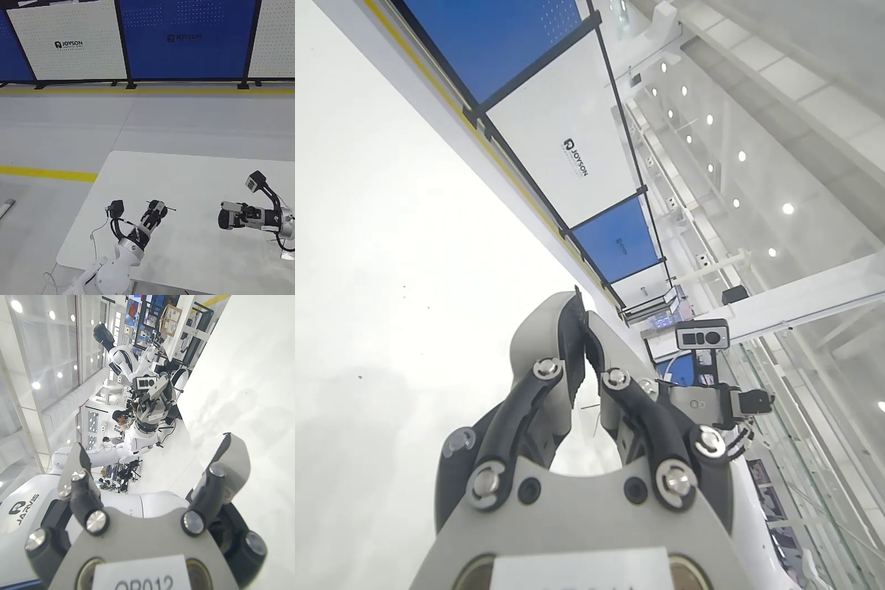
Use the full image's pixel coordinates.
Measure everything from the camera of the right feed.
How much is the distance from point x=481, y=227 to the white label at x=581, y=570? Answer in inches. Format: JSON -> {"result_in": 16.8}
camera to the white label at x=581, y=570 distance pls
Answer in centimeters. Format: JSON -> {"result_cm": 4.2}
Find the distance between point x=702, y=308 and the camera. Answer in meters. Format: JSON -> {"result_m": 4.790}
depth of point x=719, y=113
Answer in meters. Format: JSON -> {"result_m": 4.819}
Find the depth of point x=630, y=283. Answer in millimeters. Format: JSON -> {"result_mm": 4025}
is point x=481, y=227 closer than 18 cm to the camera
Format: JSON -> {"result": false}
